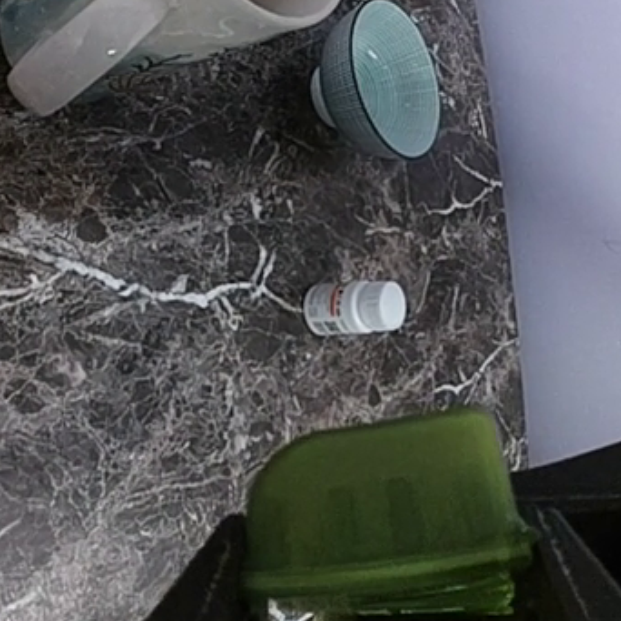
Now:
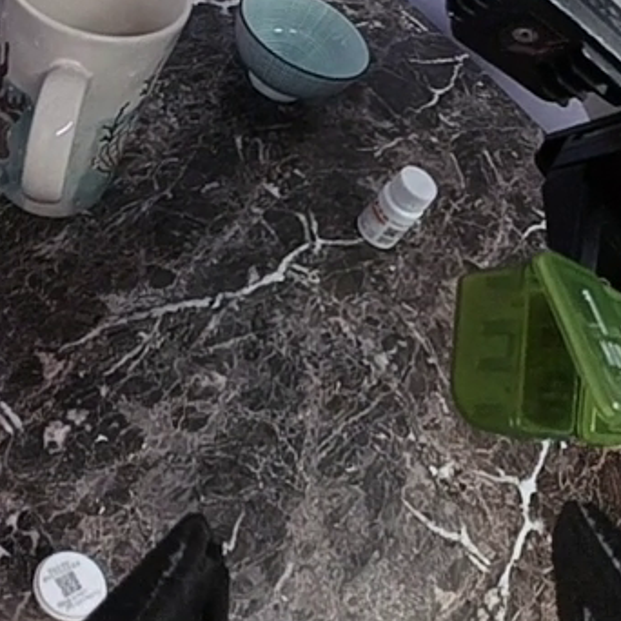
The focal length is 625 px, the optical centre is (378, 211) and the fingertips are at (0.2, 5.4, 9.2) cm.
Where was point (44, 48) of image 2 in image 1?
out of view
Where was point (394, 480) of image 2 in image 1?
[178, 564]
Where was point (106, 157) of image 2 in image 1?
[125, 81]
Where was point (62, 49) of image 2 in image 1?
out of view
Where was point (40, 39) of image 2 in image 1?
out of view
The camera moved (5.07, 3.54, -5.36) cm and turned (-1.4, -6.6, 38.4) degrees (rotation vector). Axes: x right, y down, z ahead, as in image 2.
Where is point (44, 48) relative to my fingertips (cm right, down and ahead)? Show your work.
Match in image 1: out of view, so can't triangulate
Estimated depth ≈ 22.5 cm
Right of the camera ≈ -13.7 cm
Down from the camera ≈ -6.7 cm
Offset = (right, down, depth) − fingertips = (-13.7, -6.7, 22.5) − (0.2, 5.4, 9.2) = (-13.9, -12.1, 13.3) cm
Between the fingers? no
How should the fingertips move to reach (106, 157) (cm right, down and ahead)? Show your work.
Match in image 1: (125, 81)
Lens distortion: too large to triangulate
Estimated depth ≈ 30.0 cm
Right of the camera ≈ -14.0 cm
Down from the camera ≈ -2.8 cm
Offset = (right, down, depth) − fingertips = (-14.0, -2.8, 30.0) − (0.2, 5.4, 9.2) = (-14.2, -8.2, 20.8) cm
Between the fingers? no
